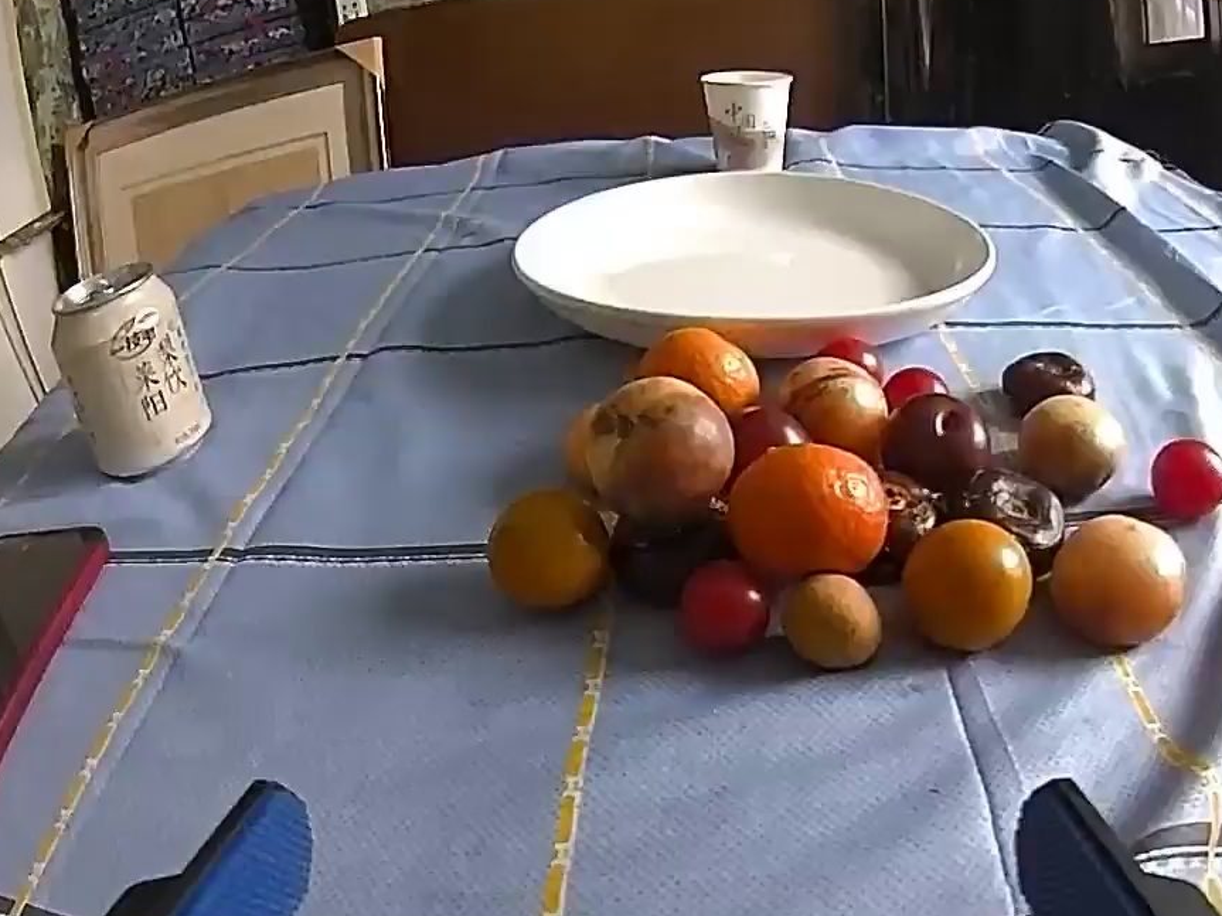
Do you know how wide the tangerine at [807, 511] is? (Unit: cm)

4.7 centimetres

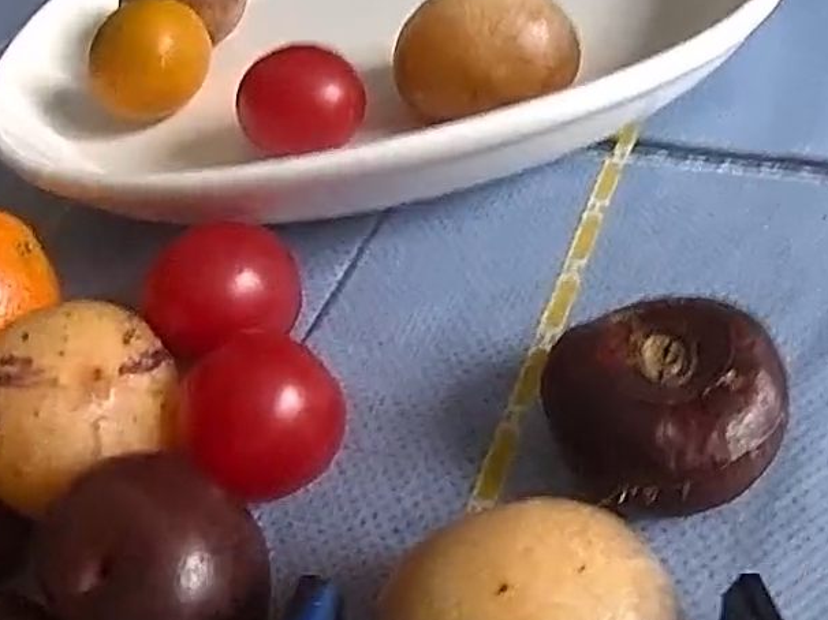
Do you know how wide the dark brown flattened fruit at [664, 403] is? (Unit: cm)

4.1 centimetres

